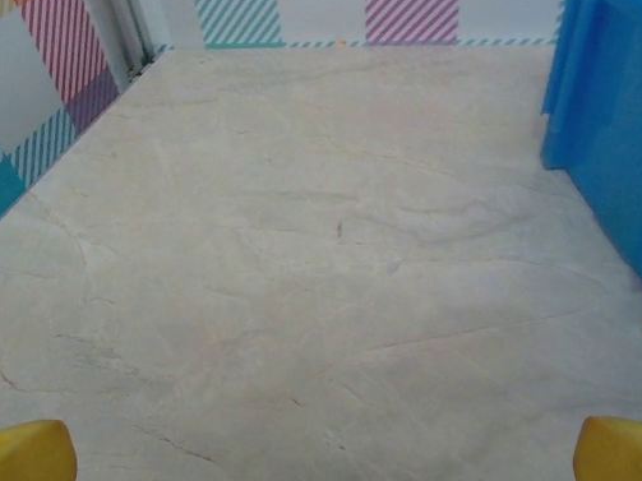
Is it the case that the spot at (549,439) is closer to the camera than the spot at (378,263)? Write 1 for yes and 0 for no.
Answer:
1
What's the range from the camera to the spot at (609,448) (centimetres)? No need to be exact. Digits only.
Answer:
8
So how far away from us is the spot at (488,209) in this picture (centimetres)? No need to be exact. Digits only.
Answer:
29
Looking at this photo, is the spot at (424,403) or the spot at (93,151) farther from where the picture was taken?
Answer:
spot at (93,151)
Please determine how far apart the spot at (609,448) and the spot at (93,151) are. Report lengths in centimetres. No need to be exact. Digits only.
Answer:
38
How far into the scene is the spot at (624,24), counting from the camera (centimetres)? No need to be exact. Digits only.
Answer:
23
